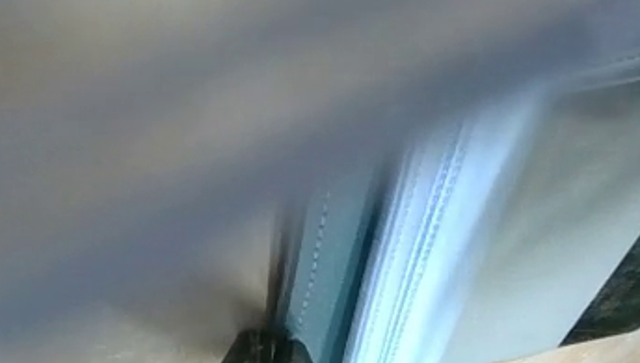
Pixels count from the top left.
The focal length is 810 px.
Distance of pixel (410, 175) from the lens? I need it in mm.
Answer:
It's roughly 135 mm from the lens.
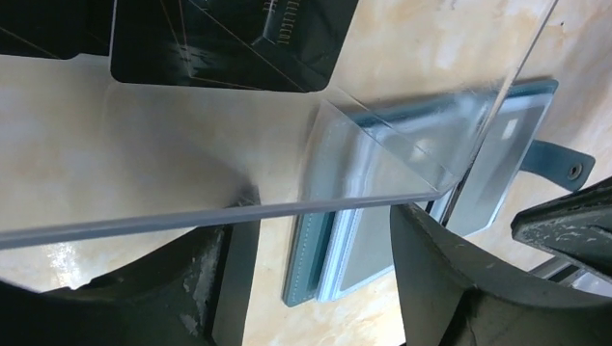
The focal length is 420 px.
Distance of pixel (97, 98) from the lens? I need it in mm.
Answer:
It's roughly 105 mm from the lens.
